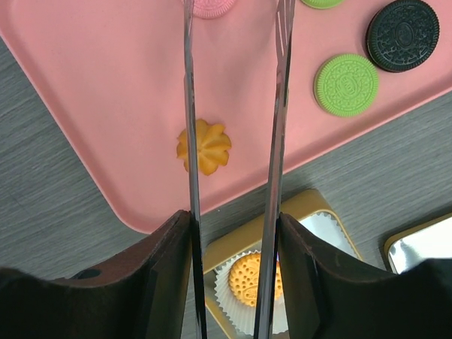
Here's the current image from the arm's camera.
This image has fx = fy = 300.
The orange flower cookie at 244,270 is the target; the vertical direction the black cookie at 402,33 needs to travel in the image is down.
In this shot, the vertical image direction of the orange flower cookie at 244,270 with respect to the pink tray at 102,62 is down.
Left/right direction to push the black cookie at 402,33 to the pink tray at 102,62: left.
Moving the pink tray at 102,62 over to the orange flower cookie at 244,270 requires a horizontal shift in the frame to the right.
